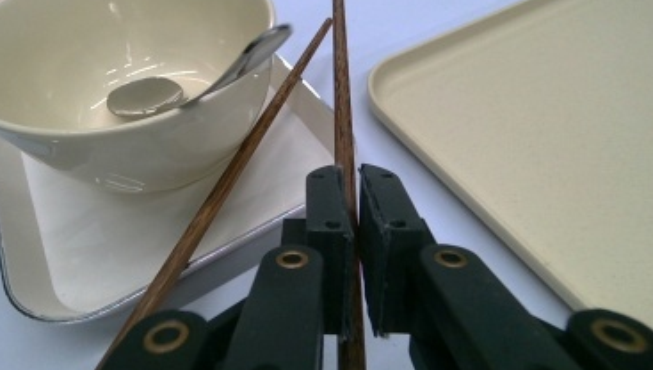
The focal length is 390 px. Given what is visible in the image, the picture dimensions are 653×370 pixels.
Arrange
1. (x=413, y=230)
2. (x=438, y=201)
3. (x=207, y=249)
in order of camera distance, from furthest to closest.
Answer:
1. (x=438, y=201)
2. (x=207, y=249)
3. (x=413, y=230)

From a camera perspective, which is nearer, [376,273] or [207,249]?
[376,273]

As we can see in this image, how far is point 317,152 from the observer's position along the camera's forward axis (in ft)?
0.643

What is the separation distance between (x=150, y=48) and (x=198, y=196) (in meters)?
0.089

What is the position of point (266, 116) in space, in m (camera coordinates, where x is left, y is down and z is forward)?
(0.029, -0.032, 0.180)

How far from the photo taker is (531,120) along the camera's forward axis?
0.213 m

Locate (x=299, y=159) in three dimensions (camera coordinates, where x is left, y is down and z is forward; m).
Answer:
(0.014, -0.013, 0.193)

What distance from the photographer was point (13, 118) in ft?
0.471

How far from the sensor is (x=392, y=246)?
0.077m

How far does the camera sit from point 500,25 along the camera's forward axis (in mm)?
262

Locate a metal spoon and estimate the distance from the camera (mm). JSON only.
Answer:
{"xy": [164, 91], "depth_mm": 195}

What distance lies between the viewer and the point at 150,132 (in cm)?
11.8

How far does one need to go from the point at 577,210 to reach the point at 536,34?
0.142m

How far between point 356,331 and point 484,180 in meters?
0.130

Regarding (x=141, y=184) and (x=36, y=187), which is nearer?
(x=141, y=184)

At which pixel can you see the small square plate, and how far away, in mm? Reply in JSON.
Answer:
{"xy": [66, 257], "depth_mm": 157}

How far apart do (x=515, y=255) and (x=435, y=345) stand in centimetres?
11.6

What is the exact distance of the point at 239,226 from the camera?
0.554 ft

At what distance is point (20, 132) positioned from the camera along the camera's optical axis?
11.2 centimetres
